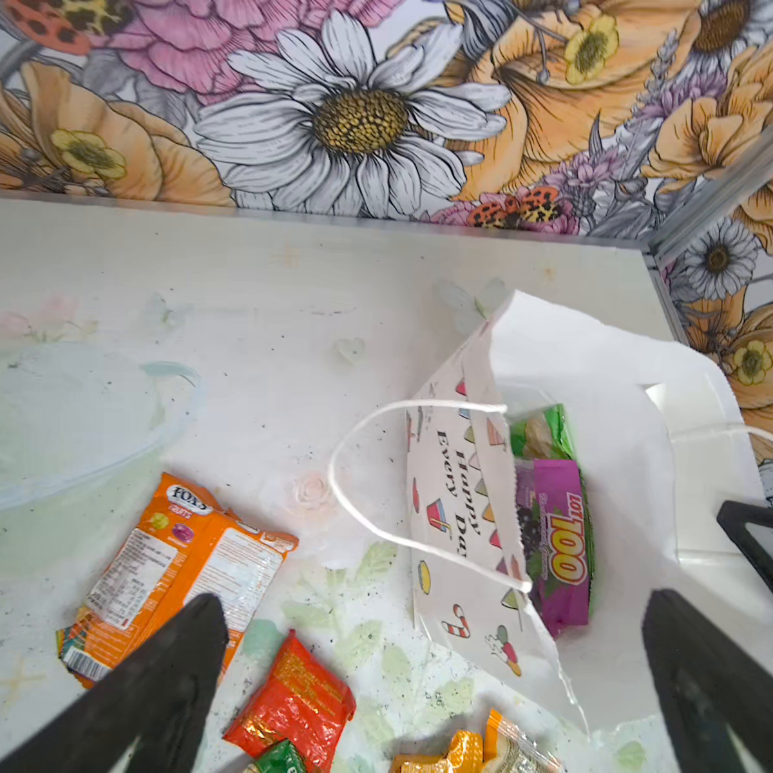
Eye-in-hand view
From the camera's view, which of the two is not the leftmost: the orange-white packet near (190, 551) or the purple packet near (546, 495)?
Answer:
the purple packet
If the wrist rolled 180 degrees so the camera is upside down, would the orange-white packet near (190, 551) show up to the left or right of the purple packet near (546, 495)?
Answer:
right
